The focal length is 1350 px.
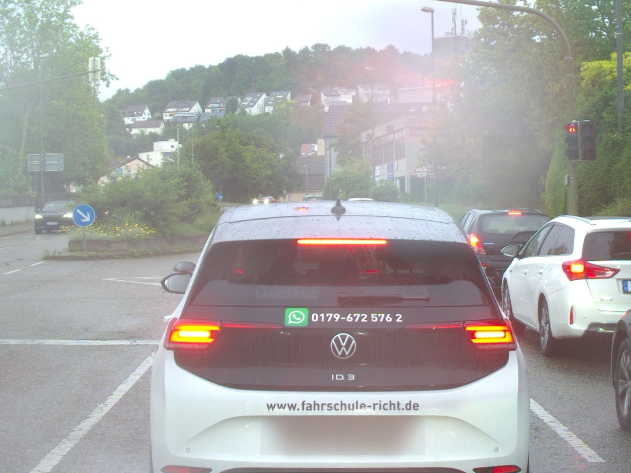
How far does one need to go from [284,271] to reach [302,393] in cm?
53

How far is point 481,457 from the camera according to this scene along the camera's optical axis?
5.78 m

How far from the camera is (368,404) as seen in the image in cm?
572

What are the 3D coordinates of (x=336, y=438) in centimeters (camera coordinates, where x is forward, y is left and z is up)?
(569, -9, -85)

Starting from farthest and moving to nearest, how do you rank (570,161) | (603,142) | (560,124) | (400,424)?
(560,124)
(570,161)
(603,142)
(400,424)

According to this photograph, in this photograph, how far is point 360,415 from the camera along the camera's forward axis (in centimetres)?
573

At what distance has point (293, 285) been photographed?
587cm

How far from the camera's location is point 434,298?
5.92m

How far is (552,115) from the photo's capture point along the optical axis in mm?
43266

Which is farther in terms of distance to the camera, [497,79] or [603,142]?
[497,79]

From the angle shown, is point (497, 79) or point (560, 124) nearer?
point (560, 124)

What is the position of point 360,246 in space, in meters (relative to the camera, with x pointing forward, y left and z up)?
(5.77, -0.19, -0.04)

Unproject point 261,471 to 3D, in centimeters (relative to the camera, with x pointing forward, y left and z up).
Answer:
(574, 23, -99)

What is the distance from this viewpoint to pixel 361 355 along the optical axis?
5745mm

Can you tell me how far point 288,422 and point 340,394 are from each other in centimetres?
26

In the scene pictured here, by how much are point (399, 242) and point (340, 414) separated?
76 centimetres

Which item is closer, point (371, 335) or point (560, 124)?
point (371, 335)

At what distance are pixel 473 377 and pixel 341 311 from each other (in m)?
0.66

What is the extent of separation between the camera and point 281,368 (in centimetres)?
575

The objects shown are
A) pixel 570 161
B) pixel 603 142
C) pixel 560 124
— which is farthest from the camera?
pixel 560 124

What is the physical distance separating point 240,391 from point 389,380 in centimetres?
65

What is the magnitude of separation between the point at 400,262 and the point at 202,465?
121cm

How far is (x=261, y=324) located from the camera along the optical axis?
19.0 feet
